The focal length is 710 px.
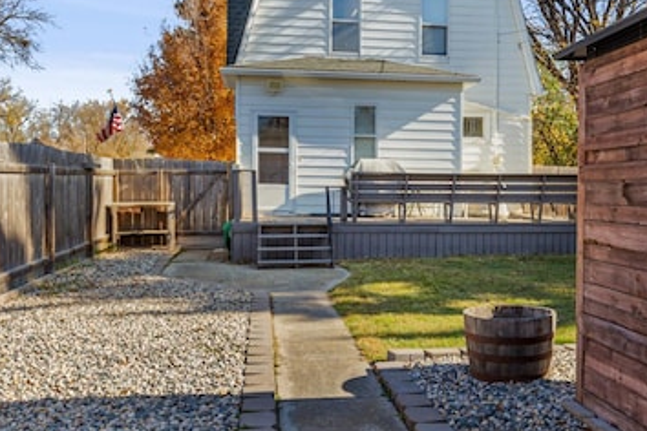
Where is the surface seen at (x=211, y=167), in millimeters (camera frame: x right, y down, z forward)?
(-2612, -1163, 17010)

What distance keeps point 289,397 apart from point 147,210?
11.8 metres

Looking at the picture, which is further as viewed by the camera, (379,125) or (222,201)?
(222,201)

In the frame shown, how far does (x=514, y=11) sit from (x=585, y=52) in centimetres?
1125

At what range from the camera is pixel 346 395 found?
5229 mm

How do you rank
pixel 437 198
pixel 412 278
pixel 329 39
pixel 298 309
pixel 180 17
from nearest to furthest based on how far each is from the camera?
pixel 298 309, pixel 412 278, pixel 437 198, pixel 329 39, pixel 180 17

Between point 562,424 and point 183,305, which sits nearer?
point 562,424

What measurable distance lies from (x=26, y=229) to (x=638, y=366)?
333 inches

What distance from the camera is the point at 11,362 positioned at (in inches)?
250

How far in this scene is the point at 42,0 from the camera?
908 inches

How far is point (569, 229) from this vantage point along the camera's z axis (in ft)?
41.3

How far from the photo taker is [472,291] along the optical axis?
29.8 feet

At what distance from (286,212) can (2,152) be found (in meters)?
5.99

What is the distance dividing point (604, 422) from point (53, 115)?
3297cm

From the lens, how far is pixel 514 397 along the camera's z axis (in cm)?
500

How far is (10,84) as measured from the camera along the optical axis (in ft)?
91.8

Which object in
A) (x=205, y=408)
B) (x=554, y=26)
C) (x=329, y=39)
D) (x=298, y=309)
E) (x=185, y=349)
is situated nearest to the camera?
(x=205, y=408)

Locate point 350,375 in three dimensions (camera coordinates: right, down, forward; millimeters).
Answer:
(221, 1250, 5730)

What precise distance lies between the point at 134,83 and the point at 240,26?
12241 mm

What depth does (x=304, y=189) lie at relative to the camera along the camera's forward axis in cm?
1425

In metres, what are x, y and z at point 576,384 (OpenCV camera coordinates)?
(1.75, 1.16, 4.87)

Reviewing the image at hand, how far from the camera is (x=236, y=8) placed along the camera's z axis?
1572 centimetres

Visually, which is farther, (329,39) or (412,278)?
(329,39)
